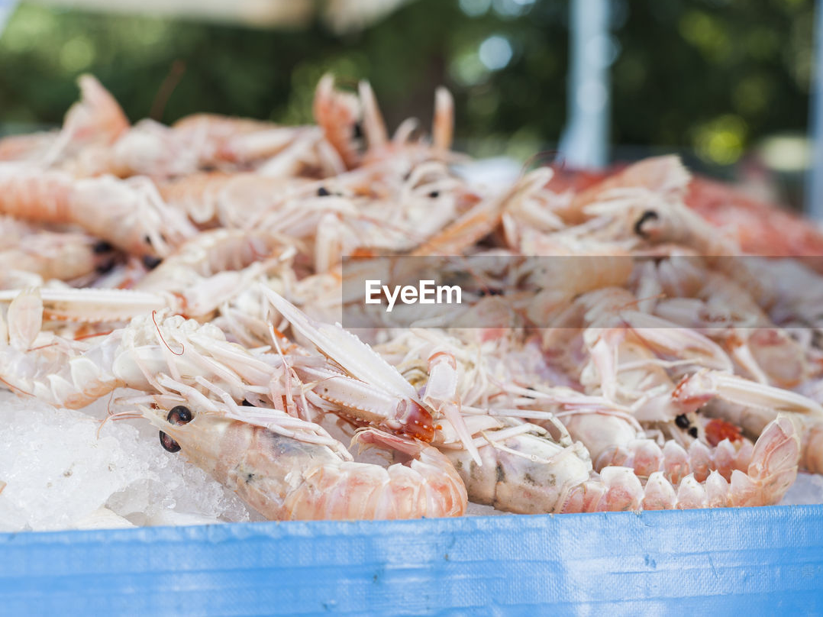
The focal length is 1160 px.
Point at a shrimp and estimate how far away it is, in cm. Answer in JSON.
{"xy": [313, 470], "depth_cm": 34.9}
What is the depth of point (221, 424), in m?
0.361
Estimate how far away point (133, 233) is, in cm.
48.4
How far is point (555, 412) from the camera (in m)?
0.407
